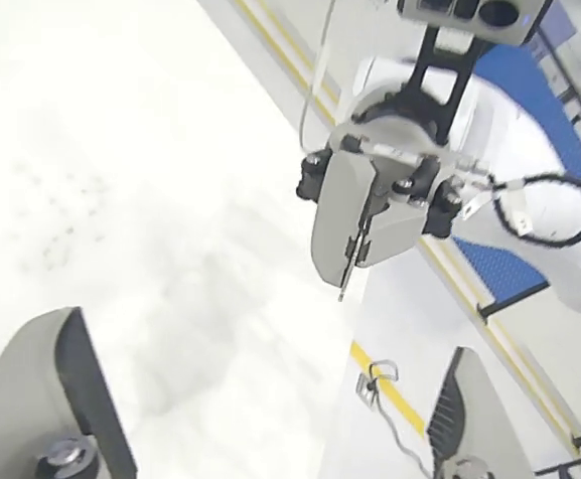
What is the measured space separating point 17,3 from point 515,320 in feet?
13.172

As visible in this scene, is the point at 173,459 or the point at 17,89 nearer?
the point at 173,459

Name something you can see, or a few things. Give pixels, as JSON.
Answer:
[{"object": "thin key", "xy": [345, 275]}]

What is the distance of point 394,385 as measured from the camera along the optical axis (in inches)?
89.17

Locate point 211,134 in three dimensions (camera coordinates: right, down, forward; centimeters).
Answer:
(-9.0, -11.8, 59.2)

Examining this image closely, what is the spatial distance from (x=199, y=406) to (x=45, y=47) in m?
0.330

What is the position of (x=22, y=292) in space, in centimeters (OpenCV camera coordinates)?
(-16.9, 3.2, 29.7)

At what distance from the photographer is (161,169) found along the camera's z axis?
47.9 centimetres

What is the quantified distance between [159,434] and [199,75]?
46.7 centimetres

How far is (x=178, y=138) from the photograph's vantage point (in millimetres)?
531

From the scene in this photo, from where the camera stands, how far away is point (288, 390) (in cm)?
45.8

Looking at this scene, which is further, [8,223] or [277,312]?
[277,312]

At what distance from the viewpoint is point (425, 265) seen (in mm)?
3470

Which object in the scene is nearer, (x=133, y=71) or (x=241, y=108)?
(x=133, y=71)

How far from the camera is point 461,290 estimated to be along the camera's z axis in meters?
3.623

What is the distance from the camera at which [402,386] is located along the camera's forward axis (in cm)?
232.0

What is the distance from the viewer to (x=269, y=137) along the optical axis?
719 millimetres

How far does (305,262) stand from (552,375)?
4.148 meters
